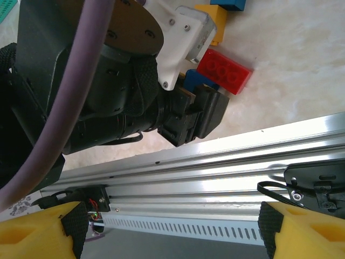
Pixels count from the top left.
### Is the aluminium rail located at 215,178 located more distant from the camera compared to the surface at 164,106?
yes

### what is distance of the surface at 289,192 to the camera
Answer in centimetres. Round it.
27 centimetres

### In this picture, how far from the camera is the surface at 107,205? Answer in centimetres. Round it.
52 centimetres

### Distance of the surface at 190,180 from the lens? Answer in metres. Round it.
0.37 metres

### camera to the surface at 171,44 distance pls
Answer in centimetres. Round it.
19 centimetres

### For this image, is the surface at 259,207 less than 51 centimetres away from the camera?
yes

